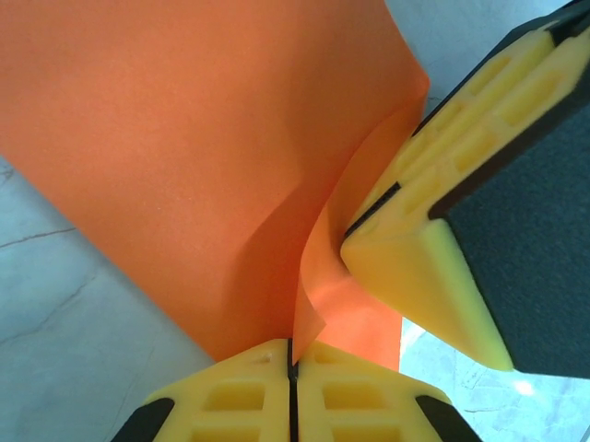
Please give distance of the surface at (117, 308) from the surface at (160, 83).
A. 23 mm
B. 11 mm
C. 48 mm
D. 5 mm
C
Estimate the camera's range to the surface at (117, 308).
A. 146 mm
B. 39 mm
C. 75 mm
C
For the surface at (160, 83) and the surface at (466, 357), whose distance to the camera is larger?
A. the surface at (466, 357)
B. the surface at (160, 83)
A
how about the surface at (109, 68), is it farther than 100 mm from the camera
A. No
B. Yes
A
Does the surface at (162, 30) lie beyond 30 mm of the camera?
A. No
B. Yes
B
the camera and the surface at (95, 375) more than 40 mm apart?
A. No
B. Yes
B
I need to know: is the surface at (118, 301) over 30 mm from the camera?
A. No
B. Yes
B
